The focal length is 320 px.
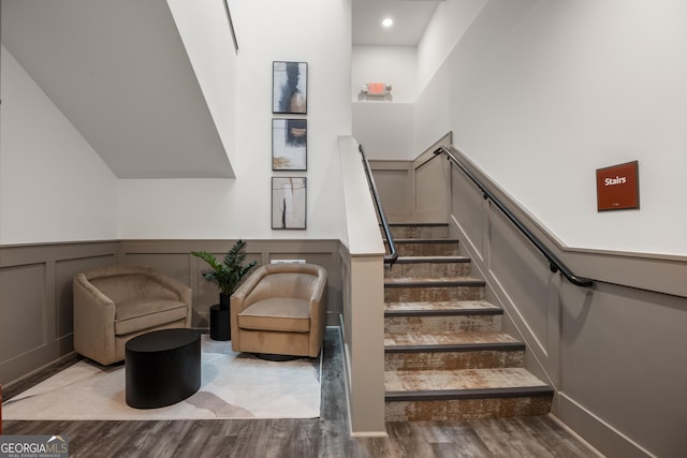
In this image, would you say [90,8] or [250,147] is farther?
[250,147]

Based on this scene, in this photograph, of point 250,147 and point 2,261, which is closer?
point 2,261

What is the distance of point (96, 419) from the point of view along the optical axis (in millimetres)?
2031

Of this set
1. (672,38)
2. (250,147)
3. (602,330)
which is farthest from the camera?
(250,147)

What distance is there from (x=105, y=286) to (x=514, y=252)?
3.64 m

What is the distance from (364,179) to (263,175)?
1.78 metres

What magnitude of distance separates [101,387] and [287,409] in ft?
4.78

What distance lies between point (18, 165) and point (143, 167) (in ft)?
3.75

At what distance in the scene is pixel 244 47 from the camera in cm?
383

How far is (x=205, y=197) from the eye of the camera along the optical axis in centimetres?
385

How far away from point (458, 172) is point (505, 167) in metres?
0.78

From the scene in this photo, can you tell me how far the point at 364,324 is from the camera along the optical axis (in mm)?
1860

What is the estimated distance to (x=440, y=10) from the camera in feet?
13.7

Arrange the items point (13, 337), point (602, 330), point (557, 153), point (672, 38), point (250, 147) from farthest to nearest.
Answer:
1. point (250, 147)
2. point (13, 337)
3. point (557, 153)
4. point (602, 330)
5. point (672, 38)

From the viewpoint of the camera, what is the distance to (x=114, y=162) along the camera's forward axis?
358 cm

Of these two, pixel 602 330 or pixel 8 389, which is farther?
pixel 8 389

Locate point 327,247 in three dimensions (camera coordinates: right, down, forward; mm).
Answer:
(-186, 218, 3869)

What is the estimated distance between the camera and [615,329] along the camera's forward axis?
1665 millimetres

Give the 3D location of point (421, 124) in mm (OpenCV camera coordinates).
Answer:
(1157, -1547, 4812)

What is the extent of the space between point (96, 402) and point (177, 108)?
241 centimetres

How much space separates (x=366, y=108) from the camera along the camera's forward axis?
16.8 feet

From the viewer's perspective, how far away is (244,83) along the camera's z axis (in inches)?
151

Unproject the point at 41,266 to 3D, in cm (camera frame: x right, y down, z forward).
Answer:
(-258, 32, 277)
